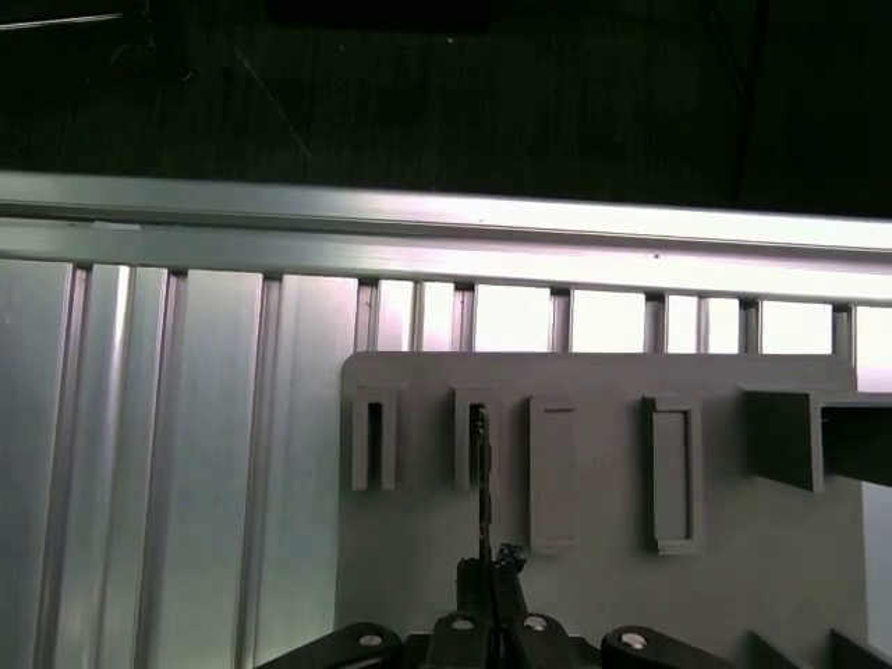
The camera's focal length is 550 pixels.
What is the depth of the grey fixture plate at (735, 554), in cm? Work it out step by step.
Real size ≈ 20.8 cm
Opposite edges: (341, 507), (861, 511)
Size in the image = sqrt((861 - 341)^2 + (511 - 507)^2) = 520 px
Distance from the camera = focal length * real size / size in the image = 550 * 20.8 / 520 = 22.0 cm
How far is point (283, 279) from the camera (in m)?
0.225
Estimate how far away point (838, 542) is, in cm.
21.7
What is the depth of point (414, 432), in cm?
21.7
